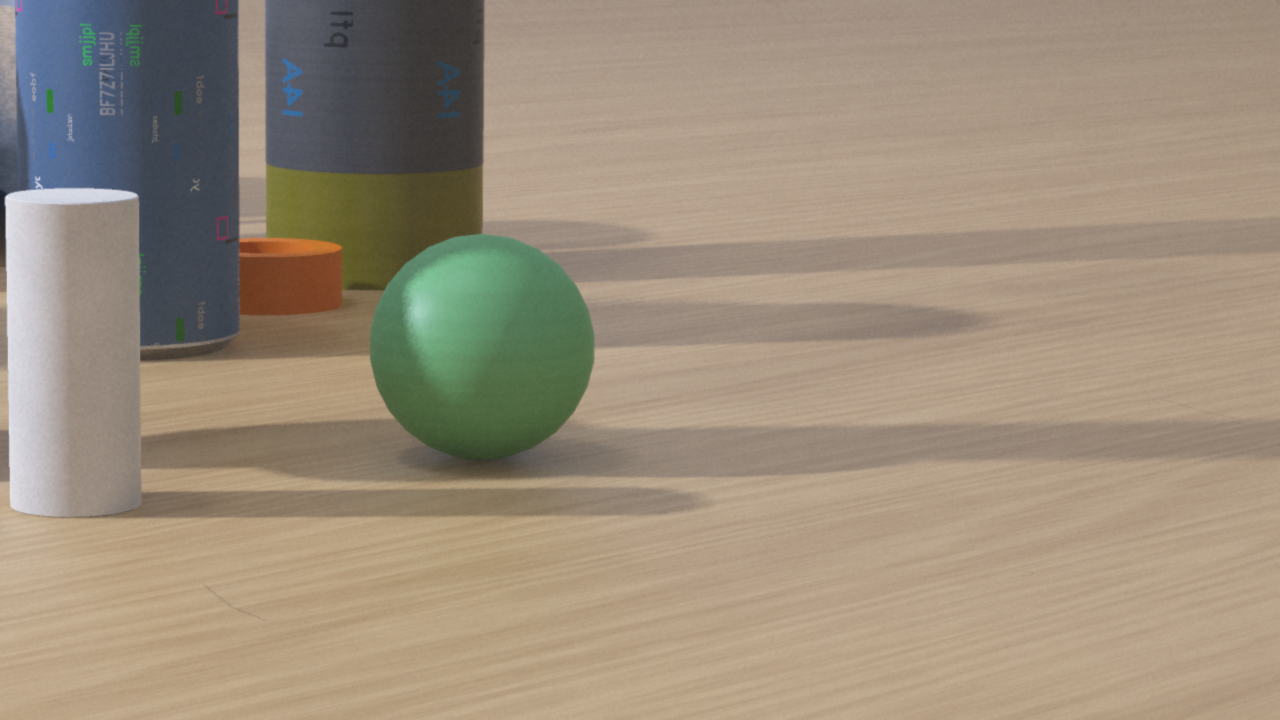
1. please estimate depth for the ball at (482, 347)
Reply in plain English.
Its depth is about 0.825 meters.
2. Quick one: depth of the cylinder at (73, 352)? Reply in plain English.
0.772 meters from the camera.
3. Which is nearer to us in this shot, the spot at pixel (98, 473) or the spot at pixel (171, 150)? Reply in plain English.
It looks like the spot at pixel (98, 473) is nearer.
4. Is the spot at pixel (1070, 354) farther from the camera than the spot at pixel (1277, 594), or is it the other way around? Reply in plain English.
The spot at pixel (1070, 354) is the more distant one.
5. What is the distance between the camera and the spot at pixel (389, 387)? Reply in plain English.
I'd say 0.840 meters.
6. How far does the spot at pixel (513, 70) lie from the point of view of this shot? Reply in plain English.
It's 2.158 meters away.
